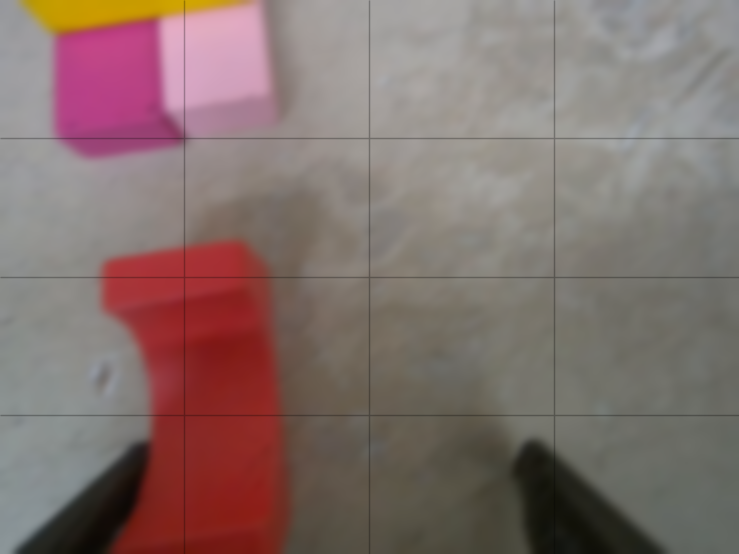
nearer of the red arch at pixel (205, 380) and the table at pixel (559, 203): The red arch.
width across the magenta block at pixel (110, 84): 2.9 cm.
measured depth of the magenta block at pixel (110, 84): 10.2 cm.
